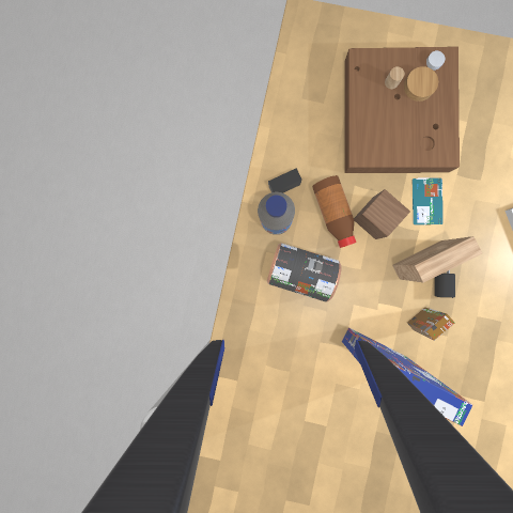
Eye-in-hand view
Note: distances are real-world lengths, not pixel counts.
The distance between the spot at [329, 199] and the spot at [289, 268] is 13.8 centimetres.
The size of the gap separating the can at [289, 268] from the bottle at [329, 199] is 2.4 centimetres.
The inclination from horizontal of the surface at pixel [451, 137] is 0°.
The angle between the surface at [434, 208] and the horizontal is 0°.
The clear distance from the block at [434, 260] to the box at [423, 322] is 6.5 centimetres.
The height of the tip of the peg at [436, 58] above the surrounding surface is 0.7 centimetres.
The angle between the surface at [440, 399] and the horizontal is 0°.
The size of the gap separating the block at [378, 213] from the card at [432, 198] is 3.1 centimetres.
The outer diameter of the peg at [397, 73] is 2.4 centimetres.
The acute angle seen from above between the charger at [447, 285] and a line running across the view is 89°.
